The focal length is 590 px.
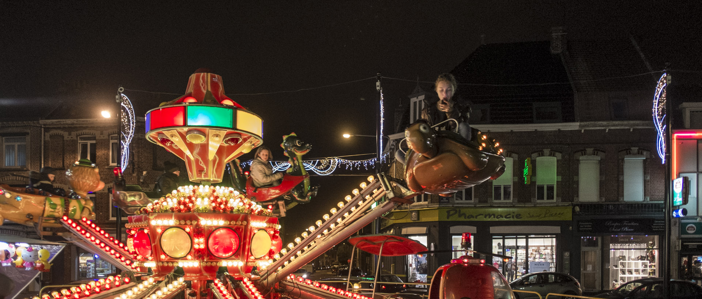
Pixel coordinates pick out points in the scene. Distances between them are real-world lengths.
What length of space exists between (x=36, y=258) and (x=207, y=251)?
8620 millimetres

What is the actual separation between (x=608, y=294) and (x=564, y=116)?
11.4 metres

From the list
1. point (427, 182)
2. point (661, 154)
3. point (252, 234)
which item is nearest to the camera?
point (427, 182)

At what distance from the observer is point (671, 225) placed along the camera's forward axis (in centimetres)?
2728

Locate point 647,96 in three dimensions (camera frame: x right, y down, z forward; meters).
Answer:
(14.17, -2.53, 28.12)

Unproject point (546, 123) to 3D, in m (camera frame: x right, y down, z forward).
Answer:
(9.41, -1.23, 28.27)

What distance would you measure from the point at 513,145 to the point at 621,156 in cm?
498

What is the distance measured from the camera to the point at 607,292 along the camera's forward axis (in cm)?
2023

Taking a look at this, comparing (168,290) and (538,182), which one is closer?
(168,290)

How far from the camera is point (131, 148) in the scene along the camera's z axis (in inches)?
1267

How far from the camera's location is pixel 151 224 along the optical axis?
7.62 meters

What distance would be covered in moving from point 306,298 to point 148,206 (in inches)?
103

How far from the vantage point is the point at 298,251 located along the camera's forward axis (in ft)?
26.7

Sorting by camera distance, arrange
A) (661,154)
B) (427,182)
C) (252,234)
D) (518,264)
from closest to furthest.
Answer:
(427,182)
(252,234)
(661,154)
(518,264)

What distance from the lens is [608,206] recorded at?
27.8 metres

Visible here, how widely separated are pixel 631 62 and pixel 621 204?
7.53 metres

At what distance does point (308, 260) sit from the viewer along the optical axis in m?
7.86

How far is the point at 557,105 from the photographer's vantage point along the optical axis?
28719 millimetres

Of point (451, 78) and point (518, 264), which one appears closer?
point (451, 78)

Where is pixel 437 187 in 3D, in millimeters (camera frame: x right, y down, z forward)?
(918, 402, 6273)

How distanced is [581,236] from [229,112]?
2419cm

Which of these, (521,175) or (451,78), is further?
(521,175)

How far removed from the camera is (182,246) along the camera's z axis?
7410 millimetres
